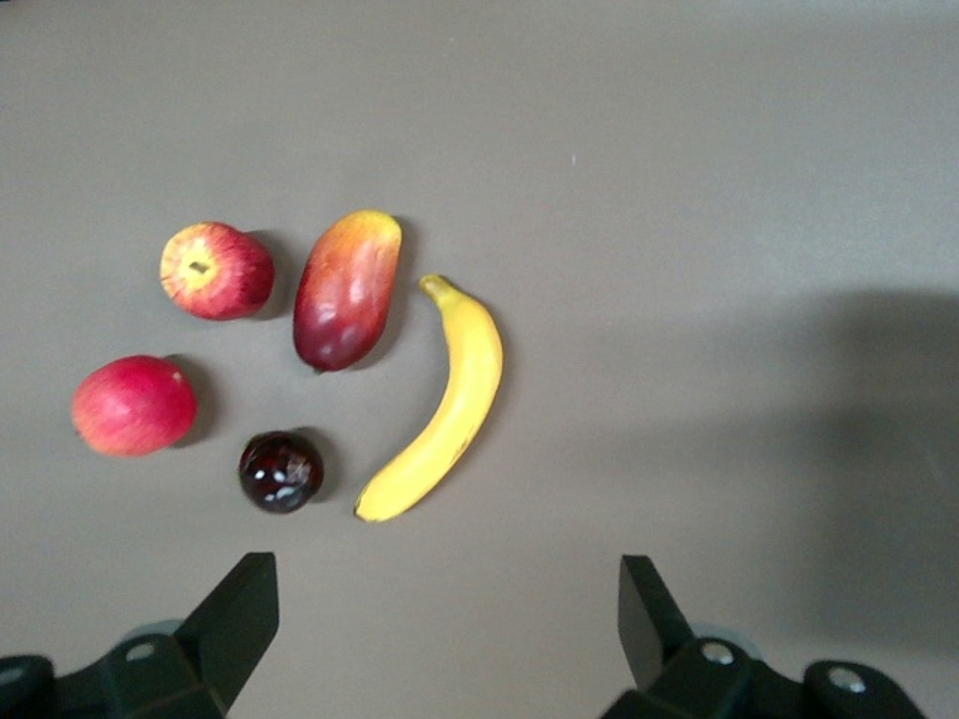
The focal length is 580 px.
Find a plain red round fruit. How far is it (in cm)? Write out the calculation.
Pixel: (135, 405)
Opposite edges: (111, 362), (154, 449)
Apparent size = √((154 - 111)² + (449 - 362)²) = 97 px
Actual size ≈ 7.0 cm
Distance from the camera = focal length · actual size / apparent size = 580 · 7.0 / 97 = 41.9 cm
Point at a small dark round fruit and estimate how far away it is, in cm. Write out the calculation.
Pixel: (280, 465)
Opposite edges: (239, 472), (322, 472)
Apparent size = 322 - 239 = 83 px
Actual size ≈ 5.9 cm
Distance from the camera = focal length · actual size / apparent size = 580 · 5.9 / 83 = 41.2 cm
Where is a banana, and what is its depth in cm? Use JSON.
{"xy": [474, 345], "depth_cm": 41.1}
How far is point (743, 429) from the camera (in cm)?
42.9
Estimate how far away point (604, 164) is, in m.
0.425
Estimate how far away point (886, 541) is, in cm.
42.3
